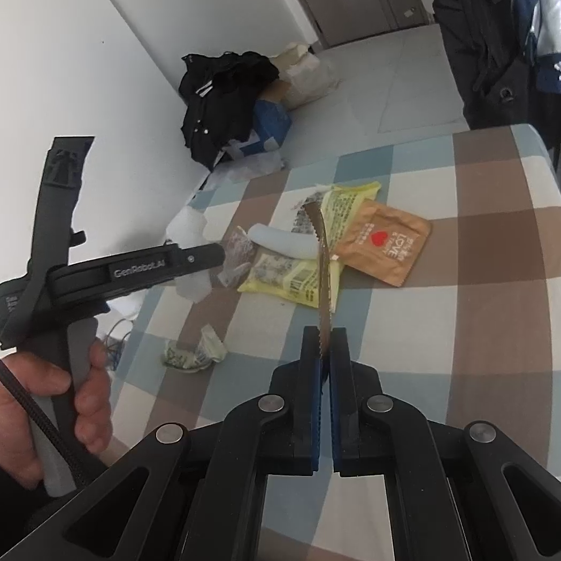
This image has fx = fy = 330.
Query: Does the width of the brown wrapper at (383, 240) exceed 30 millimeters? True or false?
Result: true
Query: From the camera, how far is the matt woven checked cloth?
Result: 182 millimeters
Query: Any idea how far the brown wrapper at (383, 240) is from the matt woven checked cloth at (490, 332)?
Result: 108 millimeters
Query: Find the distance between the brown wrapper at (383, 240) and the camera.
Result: 252 millimeters
